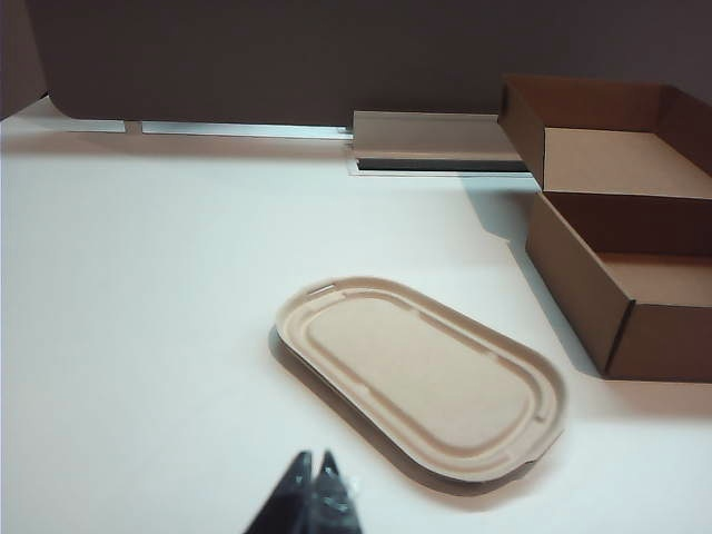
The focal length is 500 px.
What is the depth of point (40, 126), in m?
0.749
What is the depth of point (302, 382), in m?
0.324
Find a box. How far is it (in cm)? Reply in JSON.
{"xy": [623, 261], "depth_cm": 48.6}
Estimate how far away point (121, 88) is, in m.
0.712
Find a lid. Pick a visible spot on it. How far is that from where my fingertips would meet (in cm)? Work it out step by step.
Where the fingertips would meet: at (316, 470), depth ≈ 9.5 cm
Lid: at (422, 377), depth ≈ 32.4 cm
Ahead = object depth - fingertip depth = 32.4 - 9.5 = 22.9 cm
Right of the fingertips ≈ 4.6 cm
Down from the fingertips ≈ 3.2 cm
Straight-line distance = sqrt(ahead^2 + right^2 + down^2) = sqrt(22.9^2 + 4.6^2 + 3.2^2) = 23.6 cm
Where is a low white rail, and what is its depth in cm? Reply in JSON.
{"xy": [434, 138], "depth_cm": 74.8}
